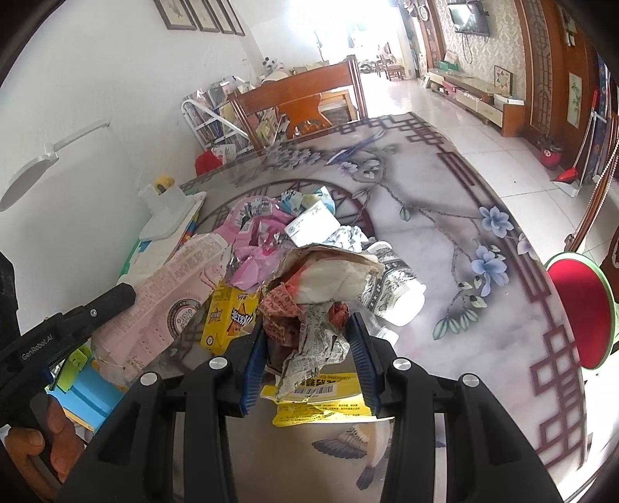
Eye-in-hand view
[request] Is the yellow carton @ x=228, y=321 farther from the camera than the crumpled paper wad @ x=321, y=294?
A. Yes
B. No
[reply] A
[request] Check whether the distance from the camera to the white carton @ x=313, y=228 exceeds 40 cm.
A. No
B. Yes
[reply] A
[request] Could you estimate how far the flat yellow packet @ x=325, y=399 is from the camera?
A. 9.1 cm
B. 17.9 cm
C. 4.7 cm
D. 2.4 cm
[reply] B
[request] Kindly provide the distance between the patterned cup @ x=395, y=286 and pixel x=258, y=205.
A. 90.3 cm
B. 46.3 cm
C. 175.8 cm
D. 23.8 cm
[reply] D
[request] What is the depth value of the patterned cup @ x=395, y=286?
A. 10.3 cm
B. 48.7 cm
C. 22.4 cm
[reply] C
